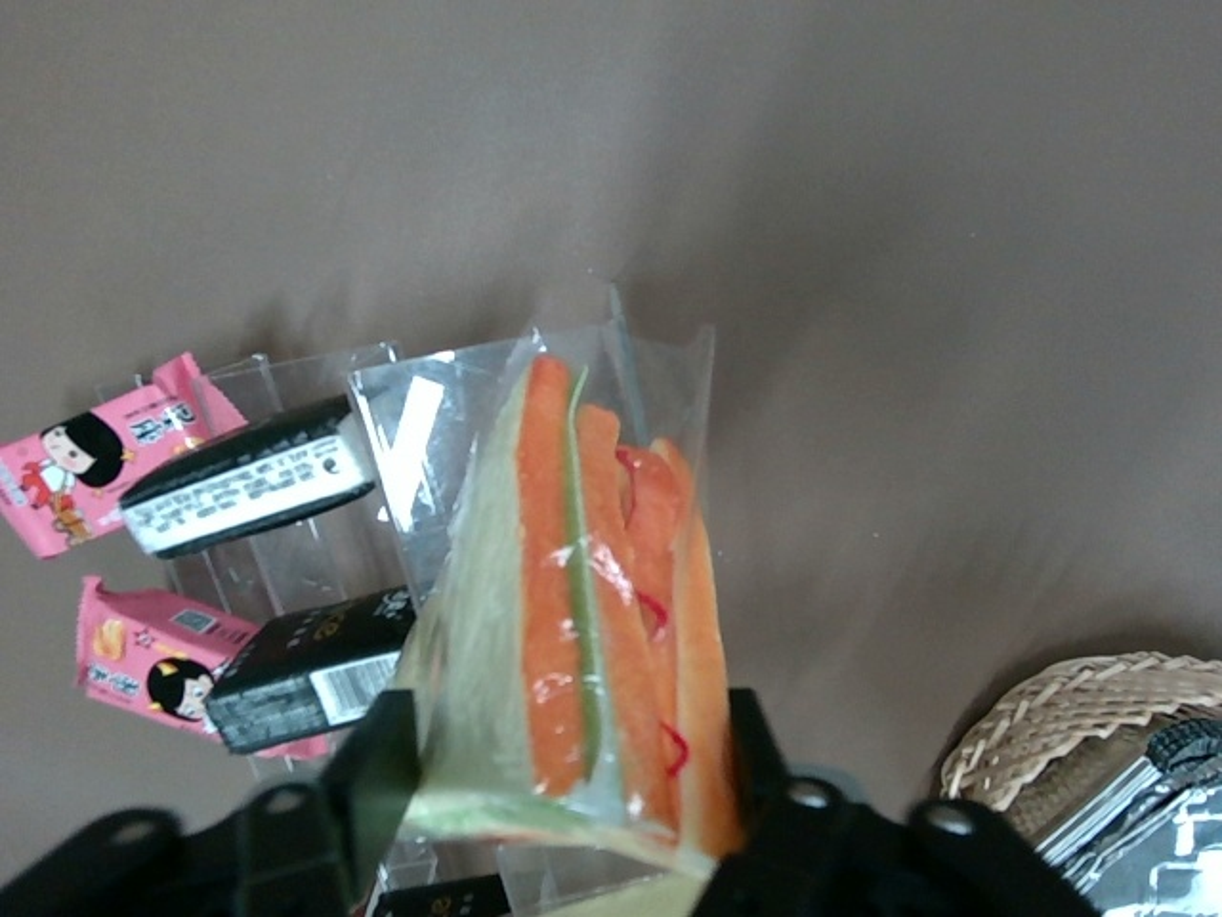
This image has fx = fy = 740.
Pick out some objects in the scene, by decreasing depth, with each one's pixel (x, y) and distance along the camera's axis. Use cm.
- clear plastic tray: [350, 551], 37.9 cm
- woven basket: [1062, 709], 35.8 cm
- pink snack packet: [153, 654], 32.5 cm
- pink snack packet: [62, 486], 30.1 cm
- clear plastic tray: [535, 879], 26.2 cm
- black box: [310, 673], 23.9 cm
- black box: [289, 467], 21.8 cm
- clear plastic tray: [422, 417], 21.2 cm

